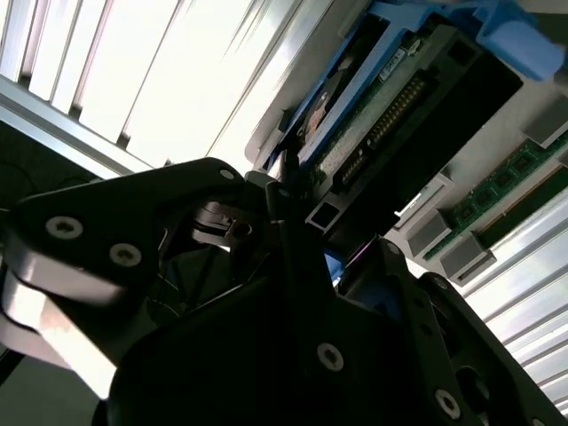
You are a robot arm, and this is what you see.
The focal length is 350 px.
Distance from camera to the spot at (427, 274): does it exceed 5 cm? Reply YES or NO. -> YES
Between the spot at (535, 305) and the spot at (85, 123), how far is it? Use cm. A rough figure will do. Just the number. -> 41
From where this photo was taken, how far away is the spot at (118, 162)? Use cm. A rough figure will do. Just the number. -> 28
Need the closer of the spot at (469, 307) and the spot at (85, 123) to the camera. -> spot at (469, 307)
